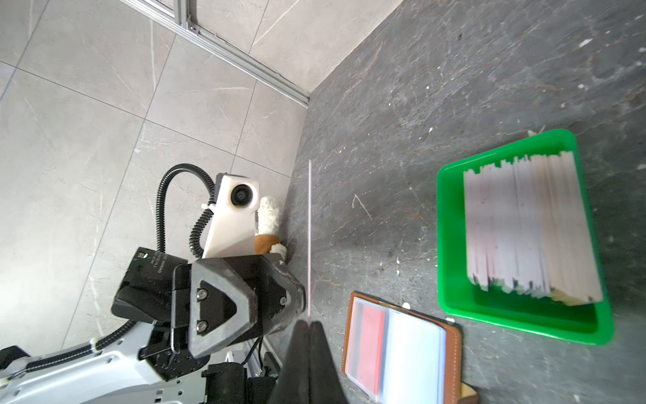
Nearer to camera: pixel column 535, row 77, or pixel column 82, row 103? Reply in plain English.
Closer: pixel column 535, row 77
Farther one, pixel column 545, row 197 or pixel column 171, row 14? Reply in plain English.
pixel column 171, row 14
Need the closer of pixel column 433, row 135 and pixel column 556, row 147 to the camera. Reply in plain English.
Looks like pixel column 556, row 147.
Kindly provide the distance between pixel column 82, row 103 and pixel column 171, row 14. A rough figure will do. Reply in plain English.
approx 13 inches
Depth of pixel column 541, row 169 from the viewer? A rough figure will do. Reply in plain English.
It's about 6 inches away.
